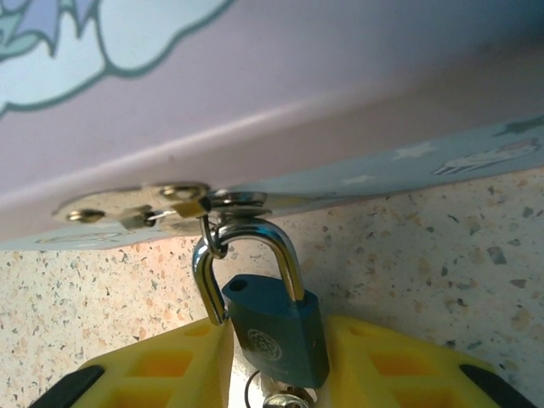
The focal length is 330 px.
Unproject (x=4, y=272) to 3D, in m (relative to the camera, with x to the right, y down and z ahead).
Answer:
(-0.123, 0.030, 0.151)

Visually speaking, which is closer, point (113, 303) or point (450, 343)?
point (450, 343)

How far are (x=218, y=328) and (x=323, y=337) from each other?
2.5 cm

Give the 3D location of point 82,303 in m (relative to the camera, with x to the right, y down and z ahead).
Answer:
(-0.076, 0.038, 0.131)

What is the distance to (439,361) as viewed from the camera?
64 mm

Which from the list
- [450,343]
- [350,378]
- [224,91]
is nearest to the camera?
[224,91]

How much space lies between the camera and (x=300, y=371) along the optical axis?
3.11 inches

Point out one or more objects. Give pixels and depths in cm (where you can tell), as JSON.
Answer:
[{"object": "clasp", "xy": [170, 204]}, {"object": "padlock", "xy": [277, 327], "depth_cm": 7.6}, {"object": "worktop", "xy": [442, 255], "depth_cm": 8.7}, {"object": "key", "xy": [285, 398]}]

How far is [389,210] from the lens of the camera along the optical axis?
9.3 centimetres

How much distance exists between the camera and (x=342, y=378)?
69 millimetres

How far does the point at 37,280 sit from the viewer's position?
14.2 centimetres

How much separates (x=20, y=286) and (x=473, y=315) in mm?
174

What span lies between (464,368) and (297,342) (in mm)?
33

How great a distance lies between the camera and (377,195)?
0.290 ft

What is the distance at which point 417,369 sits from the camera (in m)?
0.066

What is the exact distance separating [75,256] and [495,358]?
0.483 feet

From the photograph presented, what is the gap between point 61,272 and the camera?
137 millimetres

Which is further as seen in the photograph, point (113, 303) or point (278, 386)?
point (113, 303)
